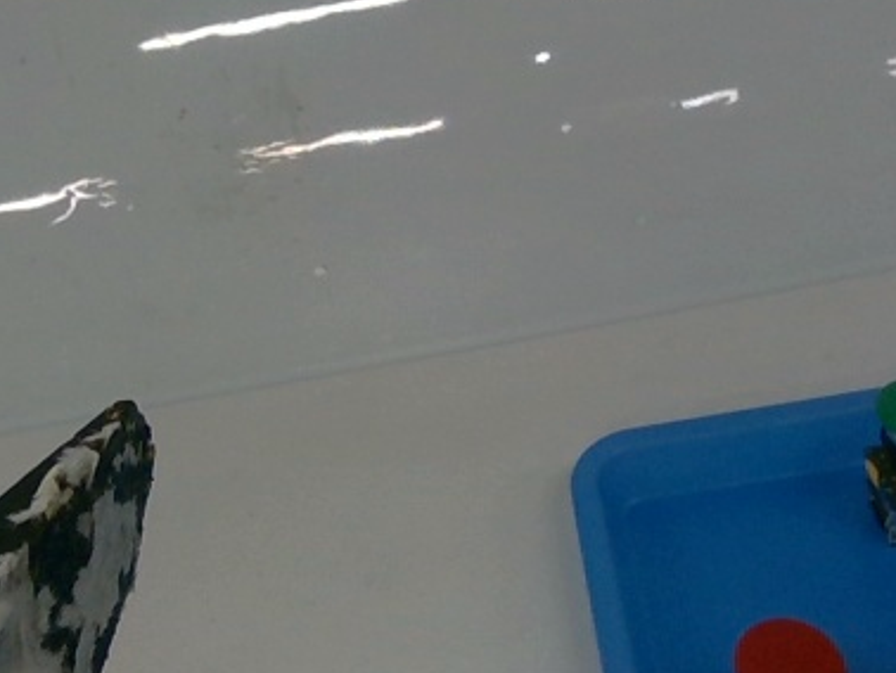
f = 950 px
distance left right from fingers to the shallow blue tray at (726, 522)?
12.2 cm to the right
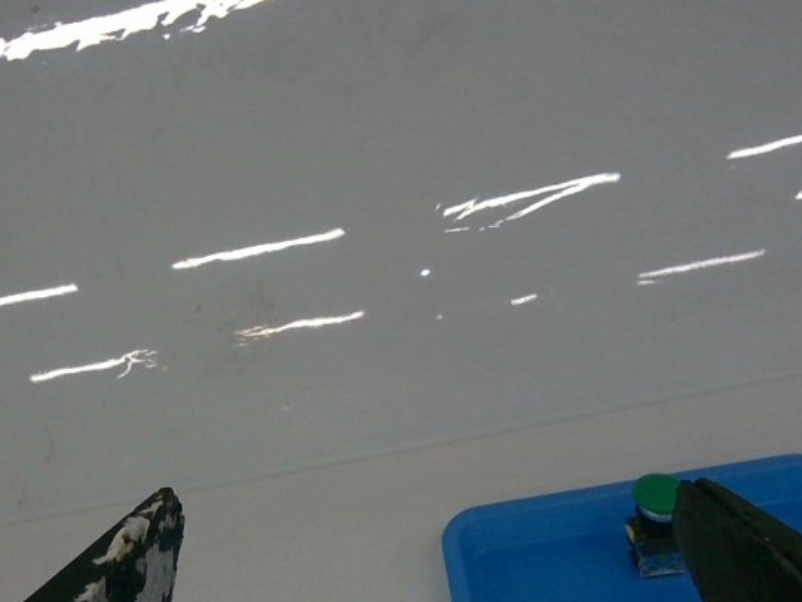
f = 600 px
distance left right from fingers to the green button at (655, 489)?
18.9 cm to the right
